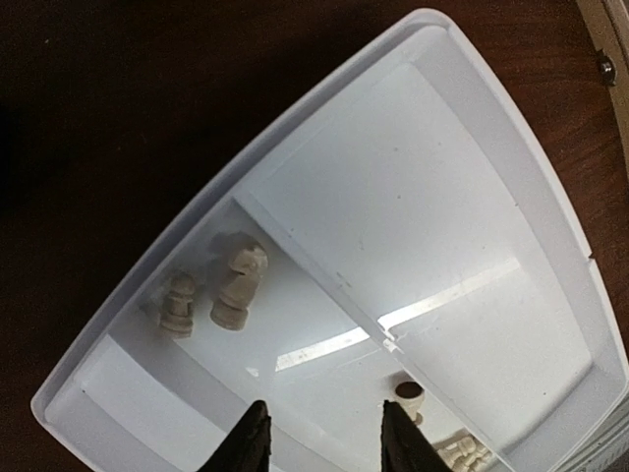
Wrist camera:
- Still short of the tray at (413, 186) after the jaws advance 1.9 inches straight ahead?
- Yep
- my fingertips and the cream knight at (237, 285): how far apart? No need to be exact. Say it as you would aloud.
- Three inches
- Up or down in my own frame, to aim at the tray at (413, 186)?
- Up
